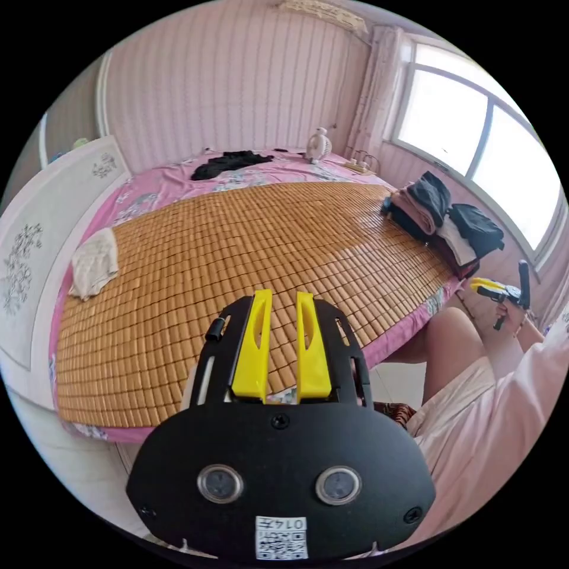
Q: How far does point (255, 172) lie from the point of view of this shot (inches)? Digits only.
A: 41.9
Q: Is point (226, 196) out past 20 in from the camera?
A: Yes
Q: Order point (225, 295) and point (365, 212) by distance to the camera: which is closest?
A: point (225, 295)
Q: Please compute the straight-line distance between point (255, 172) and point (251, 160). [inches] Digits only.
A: 10.3
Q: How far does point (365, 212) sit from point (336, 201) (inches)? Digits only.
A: 7.2
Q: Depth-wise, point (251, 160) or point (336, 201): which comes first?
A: point (336, 201)
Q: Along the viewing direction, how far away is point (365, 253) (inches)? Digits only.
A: 24.5
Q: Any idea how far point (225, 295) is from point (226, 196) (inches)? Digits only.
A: 25.7
